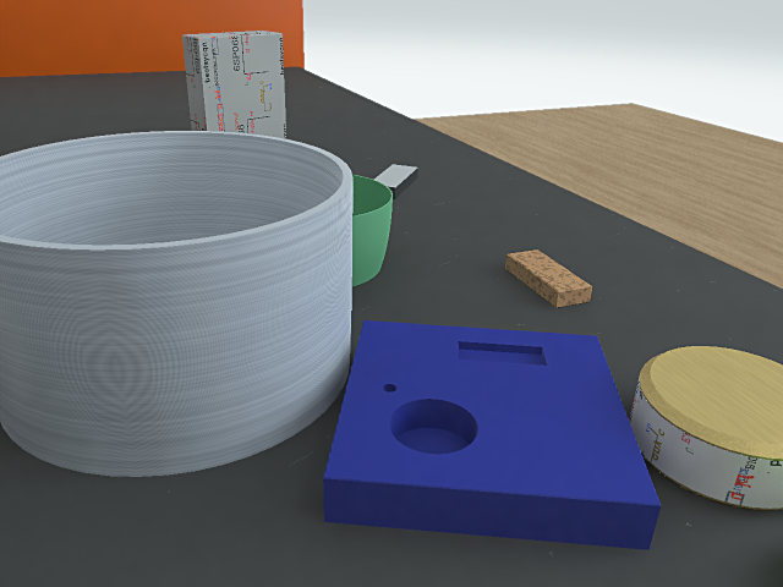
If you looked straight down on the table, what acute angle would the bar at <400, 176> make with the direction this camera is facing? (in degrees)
18
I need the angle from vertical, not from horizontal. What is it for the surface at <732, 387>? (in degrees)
90
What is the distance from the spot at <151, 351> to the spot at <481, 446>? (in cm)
14.0
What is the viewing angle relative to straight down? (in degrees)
64
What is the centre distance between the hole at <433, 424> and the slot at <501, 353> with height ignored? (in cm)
7.3
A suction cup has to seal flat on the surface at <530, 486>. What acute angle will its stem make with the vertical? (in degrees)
0
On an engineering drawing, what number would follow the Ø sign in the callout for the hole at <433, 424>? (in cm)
3.9
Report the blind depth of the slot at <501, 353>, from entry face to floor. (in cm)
0.5
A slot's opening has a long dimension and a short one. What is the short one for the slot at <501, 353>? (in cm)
1.8
